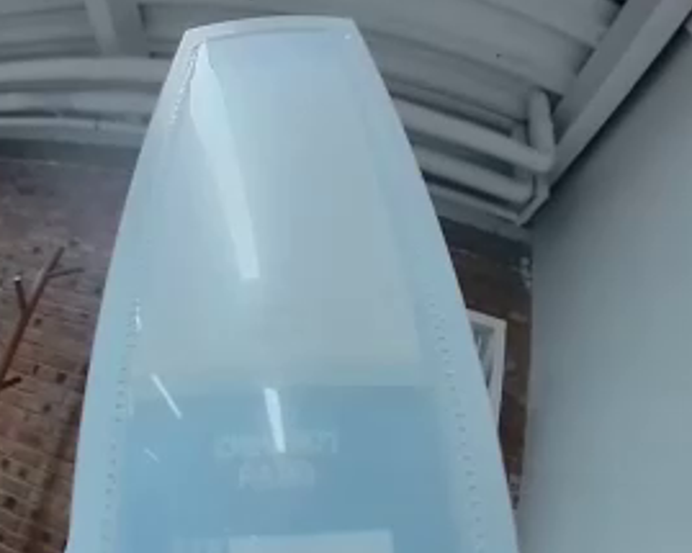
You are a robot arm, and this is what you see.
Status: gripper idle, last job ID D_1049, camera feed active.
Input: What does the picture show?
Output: A large, shiny, pale blue translucent sleeve-like object fills the middle of the view, with a brick wall, a grey wall and white ceiling pipes behind it.
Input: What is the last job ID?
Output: The last job ID is D_1049.
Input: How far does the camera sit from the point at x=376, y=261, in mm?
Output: 98 mm or so.
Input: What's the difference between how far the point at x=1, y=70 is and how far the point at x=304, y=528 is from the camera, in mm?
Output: The point at x=1, y=70 is farther by 1226 mm.
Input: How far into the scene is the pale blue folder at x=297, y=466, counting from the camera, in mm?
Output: 65 mm.
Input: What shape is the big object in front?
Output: It is long and four-sided, looking narrower toward its nearly flat top edge.
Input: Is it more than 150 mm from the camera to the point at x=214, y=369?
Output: no
